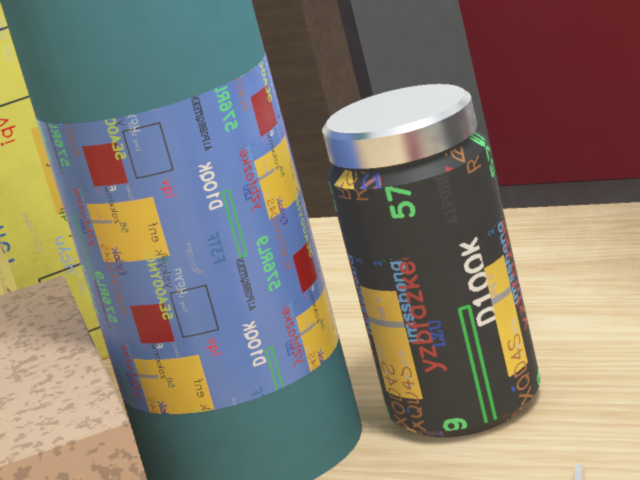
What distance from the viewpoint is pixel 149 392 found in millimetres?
657

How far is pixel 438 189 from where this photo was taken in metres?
0.633

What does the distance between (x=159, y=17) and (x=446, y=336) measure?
0.158 metres

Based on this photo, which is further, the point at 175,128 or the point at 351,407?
the point at 351,407

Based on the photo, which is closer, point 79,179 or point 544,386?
point 79,179

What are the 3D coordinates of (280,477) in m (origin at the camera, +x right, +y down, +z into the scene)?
(-0.015, 0.089, 0.660)

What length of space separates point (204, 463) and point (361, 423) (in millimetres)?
74

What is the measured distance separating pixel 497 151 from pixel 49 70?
10.263 ft

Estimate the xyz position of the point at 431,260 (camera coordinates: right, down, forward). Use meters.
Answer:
(0.040, 0.007, 0.641)

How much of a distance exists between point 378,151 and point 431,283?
0.053 metres

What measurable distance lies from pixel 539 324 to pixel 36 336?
0.698 feet

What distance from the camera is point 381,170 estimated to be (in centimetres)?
63.6

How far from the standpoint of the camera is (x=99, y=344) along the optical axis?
83.6 cm

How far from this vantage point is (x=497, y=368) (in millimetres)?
659

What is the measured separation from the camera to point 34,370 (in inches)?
26.02

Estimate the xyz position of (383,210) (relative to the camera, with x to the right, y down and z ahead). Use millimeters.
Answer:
(23, -11, 637)

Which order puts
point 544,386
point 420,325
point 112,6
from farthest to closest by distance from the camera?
point 544,386 → point 420,325 → point 112,6

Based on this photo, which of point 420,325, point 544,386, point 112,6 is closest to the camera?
point 112,6

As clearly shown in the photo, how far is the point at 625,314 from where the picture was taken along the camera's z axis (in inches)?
29.13

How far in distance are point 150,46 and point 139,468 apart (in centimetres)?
14.4

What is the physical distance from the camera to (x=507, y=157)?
3.702 m

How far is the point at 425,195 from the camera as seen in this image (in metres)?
0.633
